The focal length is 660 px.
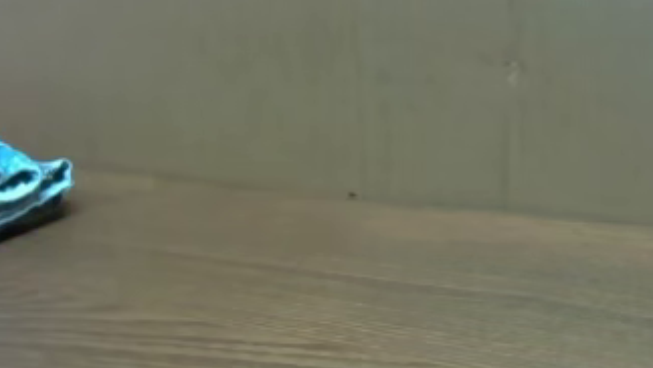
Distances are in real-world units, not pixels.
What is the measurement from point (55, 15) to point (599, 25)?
1.991ft

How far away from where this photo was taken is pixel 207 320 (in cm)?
50.0

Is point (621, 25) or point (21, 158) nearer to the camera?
point (621, 25)

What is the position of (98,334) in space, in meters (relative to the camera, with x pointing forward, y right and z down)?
(0.497, -0.164, 0.110)

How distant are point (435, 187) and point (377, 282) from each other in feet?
0.559

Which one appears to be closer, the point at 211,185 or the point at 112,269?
the point at 112,269

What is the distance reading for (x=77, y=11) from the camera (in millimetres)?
798

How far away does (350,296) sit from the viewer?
1.688 ft

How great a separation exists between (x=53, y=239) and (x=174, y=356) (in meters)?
0.270

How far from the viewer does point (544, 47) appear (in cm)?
57.3

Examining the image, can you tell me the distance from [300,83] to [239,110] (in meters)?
0.084

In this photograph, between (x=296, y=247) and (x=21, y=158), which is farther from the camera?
(x=21, y=158)

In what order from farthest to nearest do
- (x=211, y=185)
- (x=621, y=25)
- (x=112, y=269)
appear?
(x=211, y=185) → (x=112, y=269) → (x=621, y=25)

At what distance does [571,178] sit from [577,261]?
0.341 feet

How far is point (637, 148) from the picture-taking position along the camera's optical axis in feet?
1.848

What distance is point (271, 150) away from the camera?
0.741 meters

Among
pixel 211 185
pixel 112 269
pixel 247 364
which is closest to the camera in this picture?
pixel 247 364

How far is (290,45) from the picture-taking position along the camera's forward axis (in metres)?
0.685

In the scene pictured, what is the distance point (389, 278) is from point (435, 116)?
0.615ft

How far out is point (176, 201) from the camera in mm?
737

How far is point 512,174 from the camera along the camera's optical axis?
62.5cm

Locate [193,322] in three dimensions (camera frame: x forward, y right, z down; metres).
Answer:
(0.499, -0.097, 0.103)

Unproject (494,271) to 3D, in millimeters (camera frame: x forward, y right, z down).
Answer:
(527, 139, 73)
